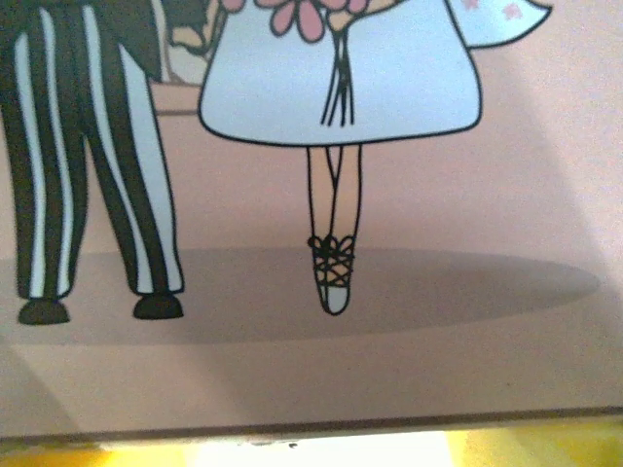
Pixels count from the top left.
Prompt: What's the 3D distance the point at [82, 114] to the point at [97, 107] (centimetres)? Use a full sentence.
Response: The real-world distance between the point at [82, 114] and the point at [97, 107] is approximately 0.2 cm.

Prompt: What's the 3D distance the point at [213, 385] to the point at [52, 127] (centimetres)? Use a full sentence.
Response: The real-world distance between the point at [213, 385] and the point at [52, 127] is approximately 3.8 cm.

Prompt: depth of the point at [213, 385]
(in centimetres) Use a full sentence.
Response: The point at [213, 385] lies at roughly 4.9 cm from the camera.

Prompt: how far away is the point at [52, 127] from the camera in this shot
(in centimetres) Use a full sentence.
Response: From where the picture was taken, the point at [52, 127] is about 4.6 cm away.

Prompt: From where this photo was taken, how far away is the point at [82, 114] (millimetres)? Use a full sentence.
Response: The estimated depth of the point at [82, 114] from the camera is 46 mm.

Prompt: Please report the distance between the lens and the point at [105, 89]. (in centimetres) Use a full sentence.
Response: Relative to the camera, the point at [105, 89] sits at a depth of 4.5 cm.

